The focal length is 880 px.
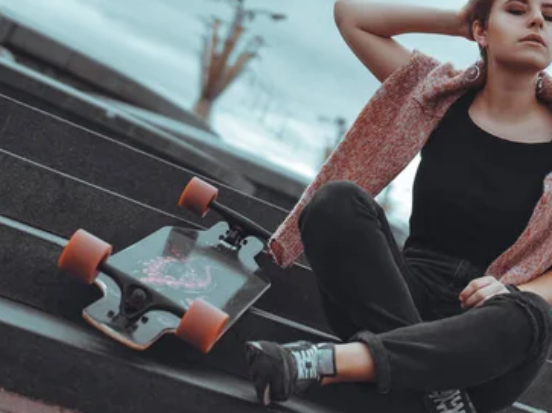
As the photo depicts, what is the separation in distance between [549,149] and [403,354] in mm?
1079

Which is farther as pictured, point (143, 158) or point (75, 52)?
point (75, 52)

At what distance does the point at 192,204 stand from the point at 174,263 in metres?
0.30

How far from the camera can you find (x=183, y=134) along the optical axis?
687 cm

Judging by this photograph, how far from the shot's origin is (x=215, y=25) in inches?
858

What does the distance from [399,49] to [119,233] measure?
128 cm

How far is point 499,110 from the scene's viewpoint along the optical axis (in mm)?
3254

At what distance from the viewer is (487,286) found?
270cm

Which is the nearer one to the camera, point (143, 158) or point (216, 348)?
point (216, 348)

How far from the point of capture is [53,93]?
17.0ft

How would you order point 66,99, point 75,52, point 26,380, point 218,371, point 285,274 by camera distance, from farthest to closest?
point 75,52, point 66,99, point 285,274, point 218,371, point 26,380

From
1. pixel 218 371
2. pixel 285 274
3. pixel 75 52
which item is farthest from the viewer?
pixel 75 52

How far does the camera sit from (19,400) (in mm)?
2430

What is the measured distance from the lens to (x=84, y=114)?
5.25 m

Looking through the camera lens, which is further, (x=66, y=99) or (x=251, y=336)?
(x=66, y=99)

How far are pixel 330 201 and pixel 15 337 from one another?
3.35 ft

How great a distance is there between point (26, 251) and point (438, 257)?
1.40 meters

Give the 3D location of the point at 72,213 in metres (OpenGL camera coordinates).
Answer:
(-0.74, -0.02, -3.26)

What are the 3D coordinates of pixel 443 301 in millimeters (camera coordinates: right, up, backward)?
(577, -328, -3020)

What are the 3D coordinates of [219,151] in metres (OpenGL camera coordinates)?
(-0.44, 0.44, -6.93)

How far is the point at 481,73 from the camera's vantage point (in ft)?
10.9

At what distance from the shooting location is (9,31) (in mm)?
8060

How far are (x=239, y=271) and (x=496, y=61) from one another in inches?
47.7
